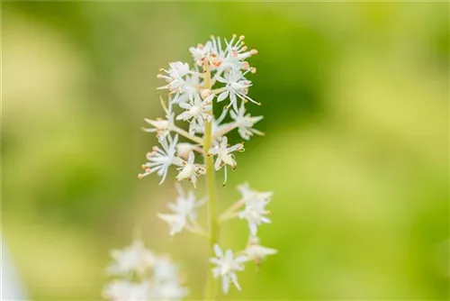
(1) how long the foamflower blossom at pixel column 161, row 158 in real life
Reply in plain English.
Solution: I make the foamflower blossom at pixel column 161, row 158 about 0.4 in.
(2) At what distance from the camera does the white flower at pixel column 229, row 54 appear? Reply in plain English.
Solution: Maybe 7.0 in.
(3) check: width of the cluster of white flower at pixel column 200, row 109 < 0.3 in?
Solution: No.
(4) how far between the cluster of white flower at pixel column 200, row 109 and the white flower at pixel column 229, row 54
Reply in plain English.
Solution: Best guess: 0.5 in.
(5) how long the cluster of white flower at pixel column 200, row 109 in real life
Reply in plain English.
Solution: Around 1.1 in, longest side.
(6) So how far away from us is the foamflower blossom at pixel column 161, row 158 in this picture? Reply in plain English.
Solution: Its depth is about 7.3 in.
